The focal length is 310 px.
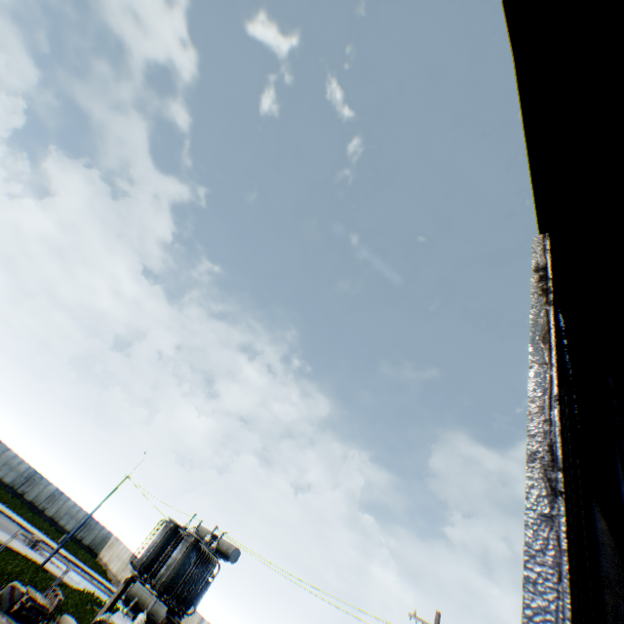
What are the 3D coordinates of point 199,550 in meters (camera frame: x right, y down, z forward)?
(-6.26, 13.25, 17.34)

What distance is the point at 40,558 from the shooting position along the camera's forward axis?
2603 cm

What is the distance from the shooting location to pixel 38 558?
2562cm

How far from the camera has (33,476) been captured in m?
42.6

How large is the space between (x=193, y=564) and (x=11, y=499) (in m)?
36.8

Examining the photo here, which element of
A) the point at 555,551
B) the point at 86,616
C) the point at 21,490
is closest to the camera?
the point at 555,551

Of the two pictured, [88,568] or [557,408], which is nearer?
[557,408]

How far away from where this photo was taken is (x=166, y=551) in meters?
17.1

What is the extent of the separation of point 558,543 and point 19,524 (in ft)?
155

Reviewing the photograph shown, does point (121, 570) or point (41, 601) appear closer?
point (41, 601)

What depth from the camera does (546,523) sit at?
2.01 metres

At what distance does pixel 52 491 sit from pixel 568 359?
61226 mm

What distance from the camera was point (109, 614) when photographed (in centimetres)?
1179

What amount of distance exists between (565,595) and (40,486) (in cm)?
6099

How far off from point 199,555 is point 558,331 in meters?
20.0

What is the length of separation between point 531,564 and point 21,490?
199 feet

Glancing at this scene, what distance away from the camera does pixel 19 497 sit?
135 feet

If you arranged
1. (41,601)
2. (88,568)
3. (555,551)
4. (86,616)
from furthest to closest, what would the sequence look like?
(88,568), (86,616), (41,601), (555,551)

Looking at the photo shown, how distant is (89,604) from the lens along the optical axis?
78.3ft

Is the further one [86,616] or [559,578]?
[86,616]

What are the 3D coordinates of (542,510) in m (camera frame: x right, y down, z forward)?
(1.53, 1.32, 2.07)

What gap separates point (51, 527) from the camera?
3966cm

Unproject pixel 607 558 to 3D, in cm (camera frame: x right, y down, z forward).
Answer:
(604, 502, 636)
